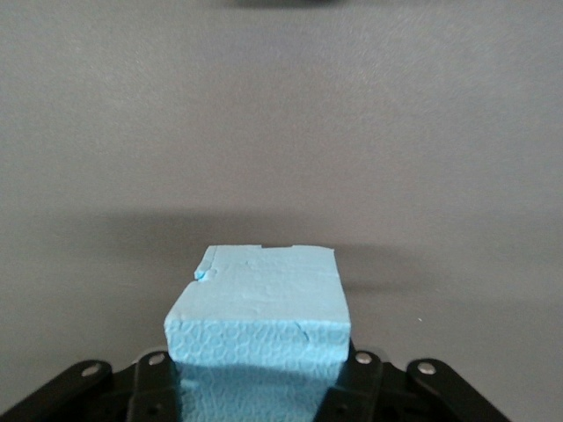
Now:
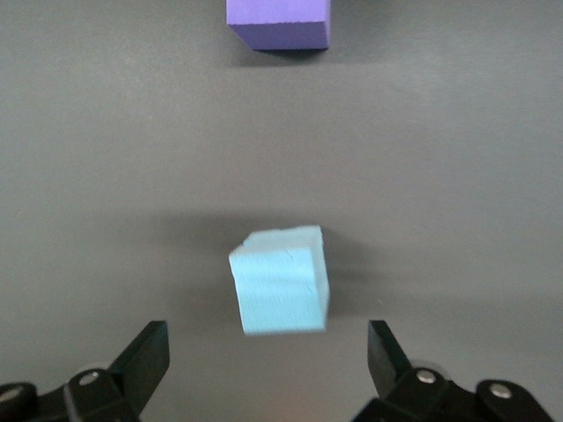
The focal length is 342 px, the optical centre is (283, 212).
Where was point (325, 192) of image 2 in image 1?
[355, 181]
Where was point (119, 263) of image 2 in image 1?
[67, 284]
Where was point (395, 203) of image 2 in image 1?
[444, 194]
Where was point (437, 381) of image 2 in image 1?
on the gripper
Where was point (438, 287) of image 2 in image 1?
[493, 299]
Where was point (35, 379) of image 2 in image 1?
out of view
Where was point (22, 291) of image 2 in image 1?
out of view
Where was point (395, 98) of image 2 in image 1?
[447, 57]
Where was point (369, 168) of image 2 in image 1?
[413, 148]
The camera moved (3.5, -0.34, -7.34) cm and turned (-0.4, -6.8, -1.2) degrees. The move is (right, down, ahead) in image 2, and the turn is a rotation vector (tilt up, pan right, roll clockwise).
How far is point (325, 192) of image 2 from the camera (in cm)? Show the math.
In image 1: (355, 181)
Lens distortion: small
With the camera's turn undone = (355, 181) rotated by (0.4, 6.8, 1.2) degrees = (399, 180)
Shift in x = 399 - 325 = 74 px
Pixels from centre = 399 - 283 = 116 px
Depth = (focal length * move right - pixels from centre * move ahead) / shift = (342 * 3.5 - 116 * (-7.34)) / 74 = (1197 - (-851.44)) / 74 = 2048.44 / 74 = 27.7 cm
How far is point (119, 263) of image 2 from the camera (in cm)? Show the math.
In image 1: (67, 284)
Lens distortion: small
With the camera's turn undone = (67, 284) rotated by (0.4, 6.8, 1.2) degrees = (119, 273)
Shift in y = 273 - 263 = 10 px
Pixels from centre = 273 - 212 = 61 px
Depth = (focal length * move down - pixels from centre * move ahead) / shift = (342 * (-0.34) - 61 * (-7.34)) / 10 = (-116.28 - (-447.74)) / 10 = 331.46 / 10 = 33.1 cm
